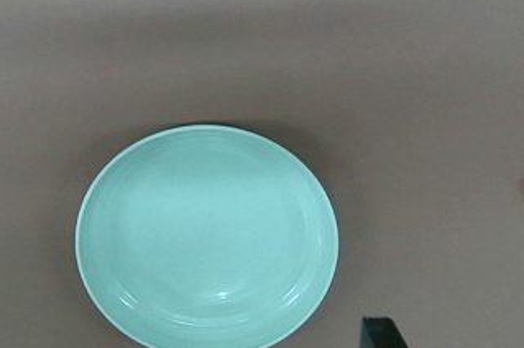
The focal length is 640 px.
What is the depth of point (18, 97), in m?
0.48
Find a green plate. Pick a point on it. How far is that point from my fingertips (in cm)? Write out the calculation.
Where the fingertips would meet: at (173, 331), depth ≈ 16.4 cm
Green plate: at (206, 227), depth ≈ 49.9 cm
Forward = object depth - fingertip depth = 49.9 - 16.4 = 33.5 cm
Right of the fingertips ≈ 0.4 cm
Down from the fingertips ≈ 4.5 cm
Total distance = √(forward² + right² + down²) = √(33.5² + 0.4² + 4.5²) = 33.8 cm
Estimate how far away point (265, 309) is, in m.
0.51
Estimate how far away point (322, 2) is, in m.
0.46
